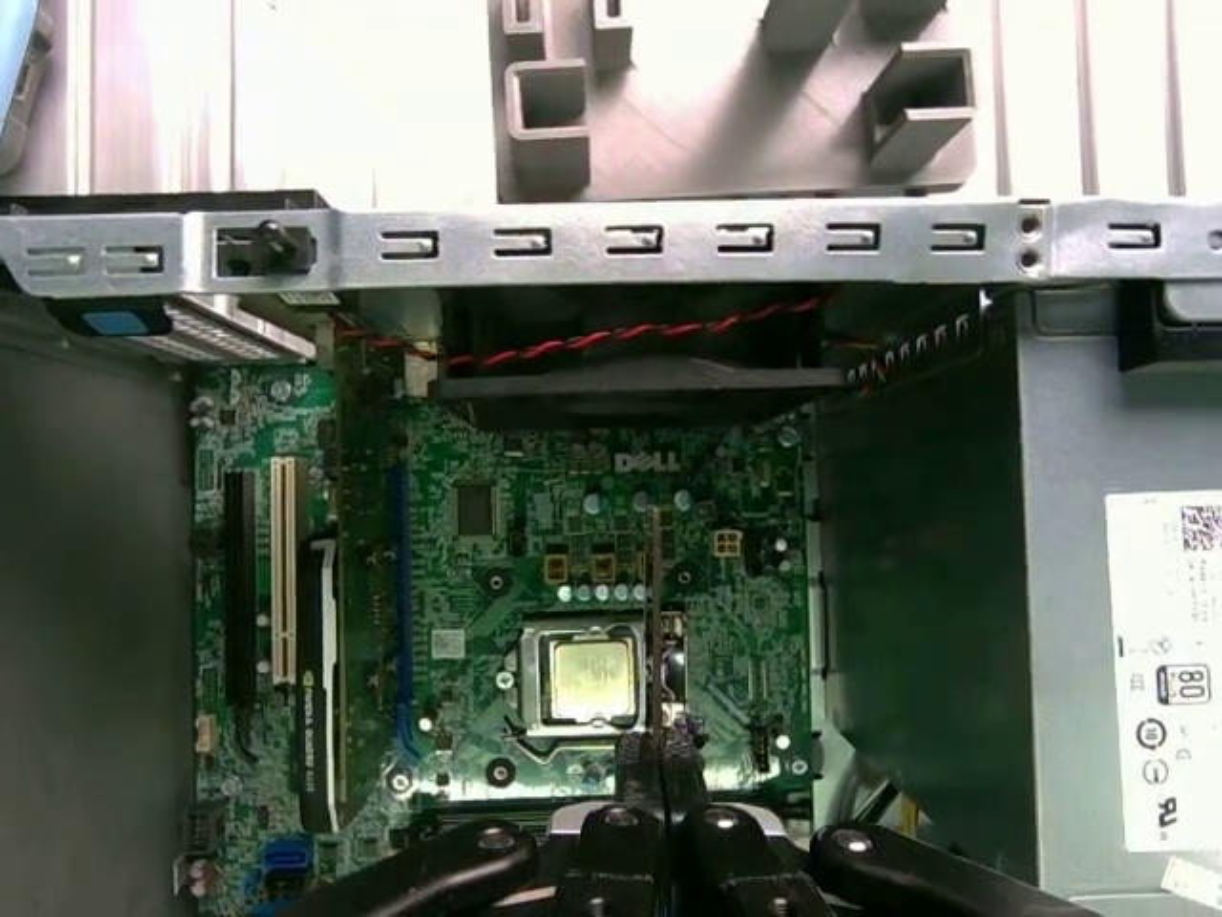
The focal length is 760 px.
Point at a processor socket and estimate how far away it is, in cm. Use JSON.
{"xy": [579, 663], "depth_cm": 29.7}
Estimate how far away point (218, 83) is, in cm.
31.9
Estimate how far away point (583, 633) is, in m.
0.298
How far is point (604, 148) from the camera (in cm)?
31.7
